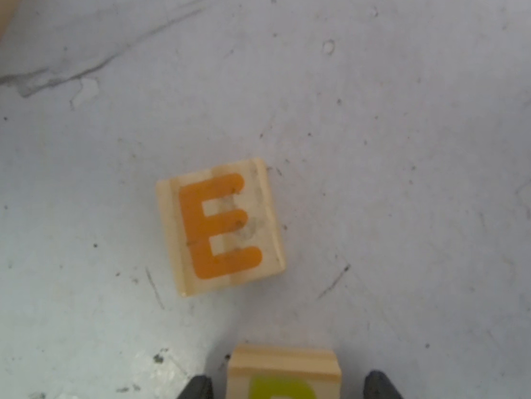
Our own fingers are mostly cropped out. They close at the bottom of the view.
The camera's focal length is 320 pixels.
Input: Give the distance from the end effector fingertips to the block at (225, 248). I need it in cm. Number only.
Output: 4.5
